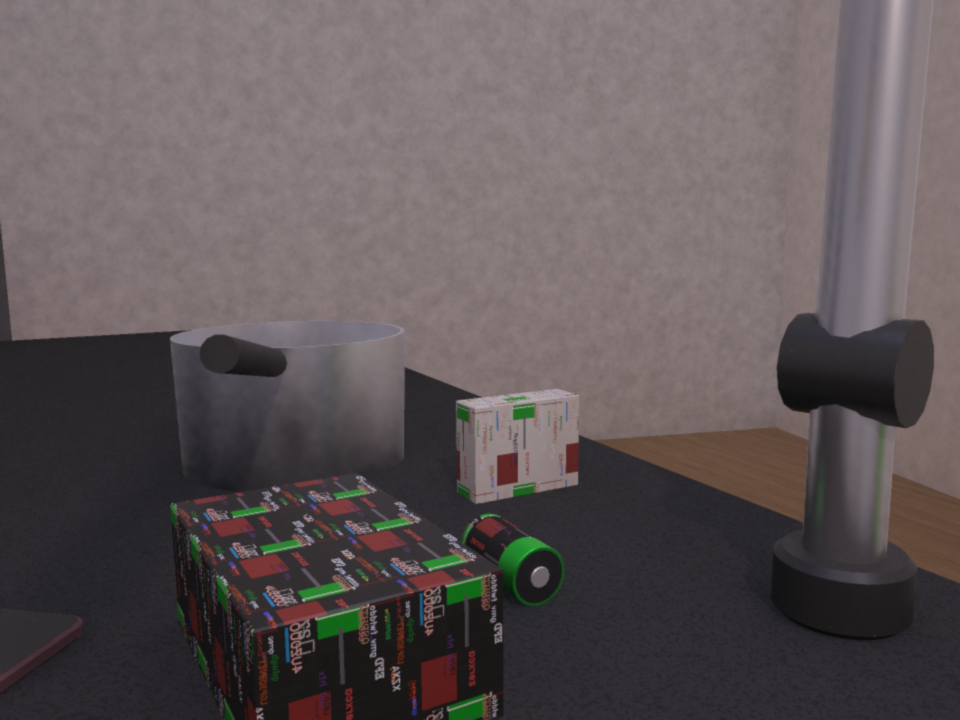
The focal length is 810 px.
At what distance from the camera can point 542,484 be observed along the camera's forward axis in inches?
24.82

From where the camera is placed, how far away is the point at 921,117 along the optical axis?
15.08 inches

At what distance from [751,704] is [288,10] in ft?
12.097

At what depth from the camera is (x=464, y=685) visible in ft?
1.070

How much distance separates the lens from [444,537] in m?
0.362

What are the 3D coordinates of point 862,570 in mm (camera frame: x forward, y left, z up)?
(396, -187, -103)

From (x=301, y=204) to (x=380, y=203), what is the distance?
1.163 feet

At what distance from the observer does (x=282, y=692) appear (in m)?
0.286

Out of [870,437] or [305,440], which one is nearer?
[870,437]

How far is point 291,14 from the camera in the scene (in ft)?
11.501

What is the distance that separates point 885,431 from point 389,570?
24.9 cm

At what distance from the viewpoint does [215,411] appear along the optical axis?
634 mm

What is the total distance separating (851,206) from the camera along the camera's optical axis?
0.386 meters

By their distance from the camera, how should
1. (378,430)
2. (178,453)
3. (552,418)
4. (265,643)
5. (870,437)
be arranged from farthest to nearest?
(178,453)
(378,430)
(552,418)
(870,437)
(265,643)

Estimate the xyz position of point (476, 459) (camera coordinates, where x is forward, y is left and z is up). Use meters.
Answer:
(0.598, 0.003, -0.074)

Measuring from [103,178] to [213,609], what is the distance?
139.45 inches

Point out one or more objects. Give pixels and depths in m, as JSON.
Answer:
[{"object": "box", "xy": [516, 444], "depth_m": 0.614}, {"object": "pot", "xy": [291, 407], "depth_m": 0.627}]

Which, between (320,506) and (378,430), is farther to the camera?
(378,430)
